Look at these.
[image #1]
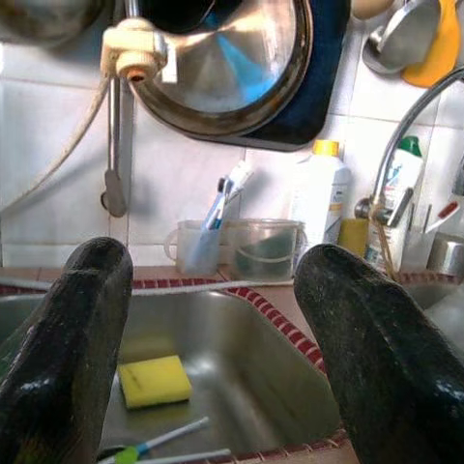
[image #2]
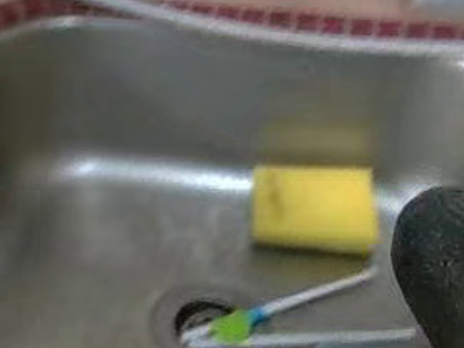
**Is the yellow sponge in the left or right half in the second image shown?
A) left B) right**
B

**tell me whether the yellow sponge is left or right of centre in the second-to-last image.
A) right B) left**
B

